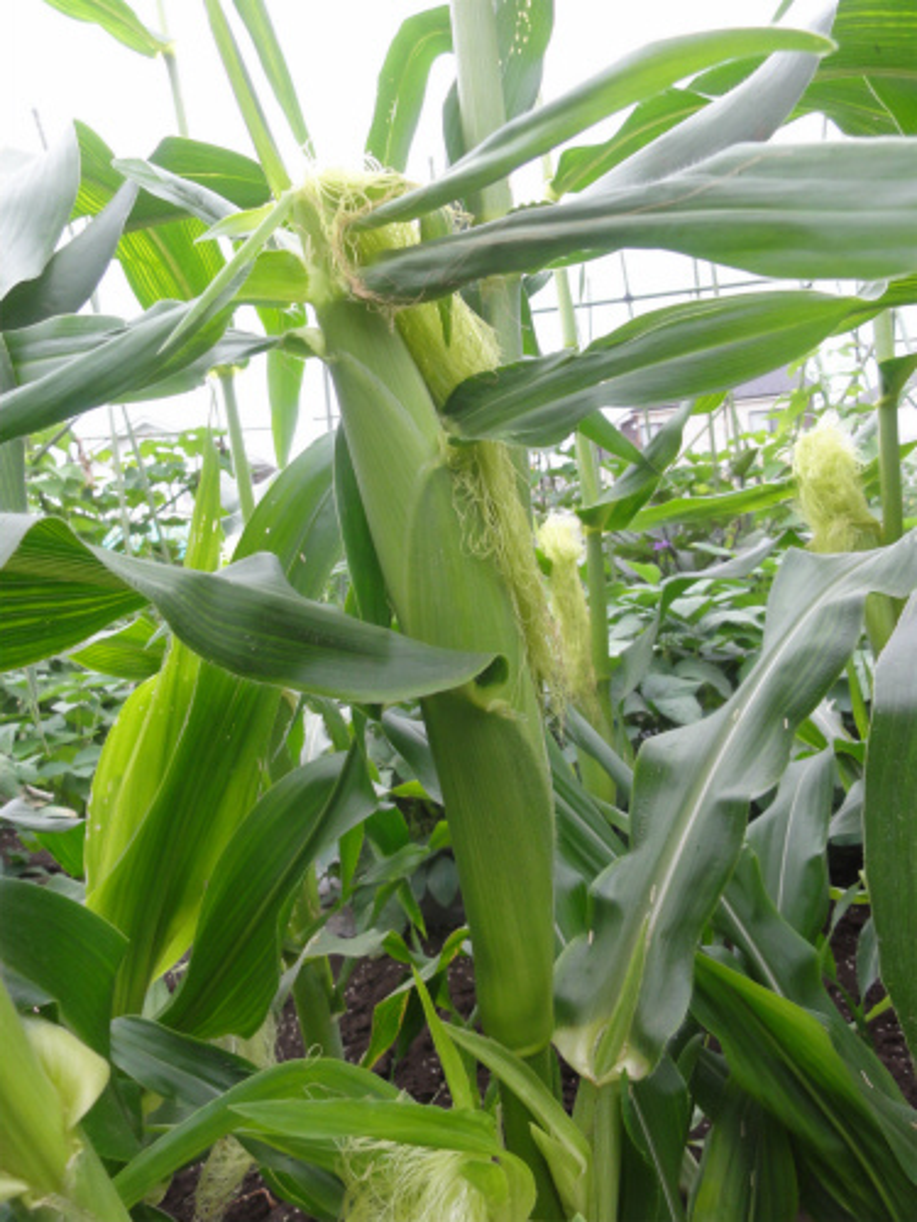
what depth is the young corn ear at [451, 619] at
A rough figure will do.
about 394 mm
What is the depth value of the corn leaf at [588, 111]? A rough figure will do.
about 345 mm
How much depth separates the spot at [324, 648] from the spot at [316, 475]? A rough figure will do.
about 149 mm
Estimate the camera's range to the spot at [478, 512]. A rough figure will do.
about 402 mm
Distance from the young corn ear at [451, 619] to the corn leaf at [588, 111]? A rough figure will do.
about 156 mm
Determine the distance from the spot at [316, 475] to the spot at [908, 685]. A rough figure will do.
about 258 mm
